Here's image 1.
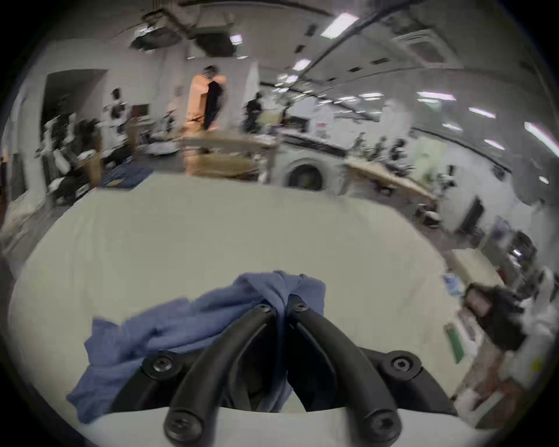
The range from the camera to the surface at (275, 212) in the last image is 65.4cm.
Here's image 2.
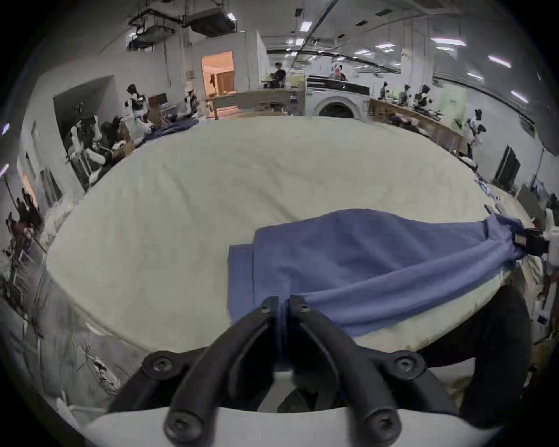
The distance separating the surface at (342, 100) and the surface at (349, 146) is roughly 109.1cm.
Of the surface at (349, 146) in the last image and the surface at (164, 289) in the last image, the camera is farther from the surface at (349, 146) in the last image.
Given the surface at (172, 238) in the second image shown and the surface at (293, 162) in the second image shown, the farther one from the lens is the surface at (293, 162) in the second image shown.
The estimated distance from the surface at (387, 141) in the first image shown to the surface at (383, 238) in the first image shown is 640.0cm.
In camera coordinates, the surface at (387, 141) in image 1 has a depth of 490.9cm.
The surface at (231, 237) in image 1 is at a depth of 48.0cm.
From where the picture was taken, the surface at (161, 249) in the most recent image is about 19.4cm away.
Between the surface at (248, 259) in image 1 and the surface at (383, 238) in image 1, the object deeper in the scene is the surface at (383, 238) in image 1.
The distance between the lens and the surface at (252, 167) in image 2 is 33.1cm.
